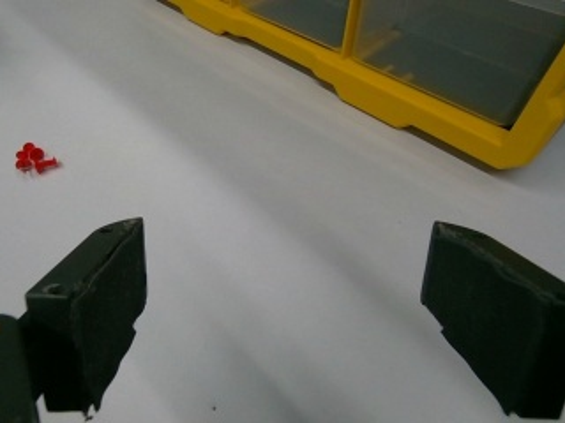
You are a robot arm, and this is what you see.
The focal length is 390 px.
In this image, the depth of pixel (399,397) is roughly 16 centimetres.
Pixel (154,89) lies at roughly 30 centimetres from the camera.
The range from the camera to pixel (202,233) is 21 centimetres.
